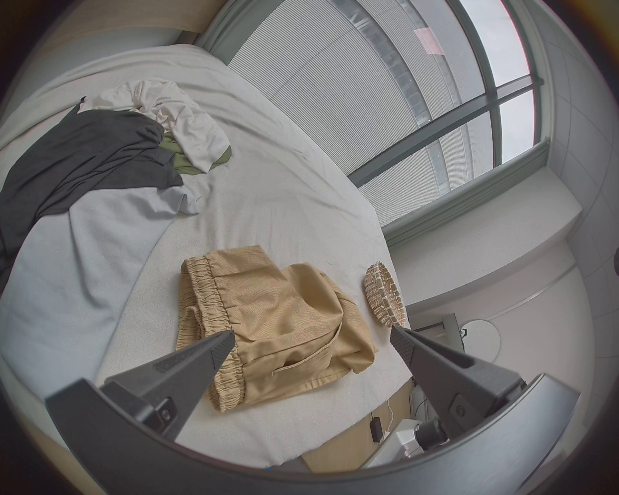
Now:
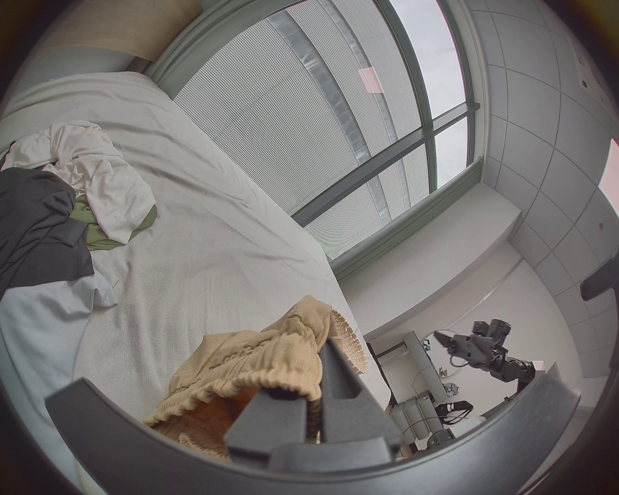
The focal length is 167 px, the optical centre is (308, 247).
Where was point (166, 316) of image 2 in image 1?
[239, 228]
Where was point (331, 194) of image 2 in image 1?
[389, 156]
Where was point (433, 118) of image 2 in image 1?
[497, 86]
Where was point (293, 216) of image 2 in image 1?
[348, 175]
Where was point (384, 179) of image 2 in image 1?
[445, 144]
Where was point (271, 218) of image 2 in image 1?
[328, 173]
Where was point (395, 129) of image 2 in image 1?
[459, 94]
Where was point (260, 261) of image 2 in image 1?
[318, 205]
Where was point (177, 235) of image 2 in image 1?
[249, 171]
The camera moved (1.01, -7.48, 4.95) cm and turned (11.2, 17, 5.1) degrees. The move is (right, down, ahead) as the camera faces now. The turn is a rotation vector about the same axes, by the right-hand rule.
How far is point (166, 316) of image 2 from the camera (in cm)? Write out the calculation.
Same point in image 1: (239, 228)
Lens distortion: too large to triangulate
Depth ≈ 20.6 cm
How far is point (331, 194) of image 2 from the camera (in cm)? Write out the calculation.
Same point in image 1: (389, 156)
Lens distortion: too large to triangulate
Depth ≈ 145.1 cm
